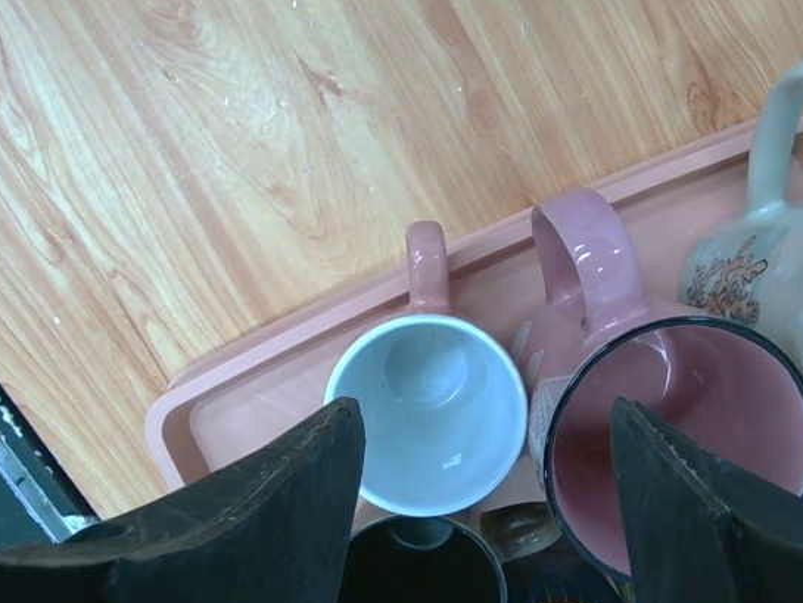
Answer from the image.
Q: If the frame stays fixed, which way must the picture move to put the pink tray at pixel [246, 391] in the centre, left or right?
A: right
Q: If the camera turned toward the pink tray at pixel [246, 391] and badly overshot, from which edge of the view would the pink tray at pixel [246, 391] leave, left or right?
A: right
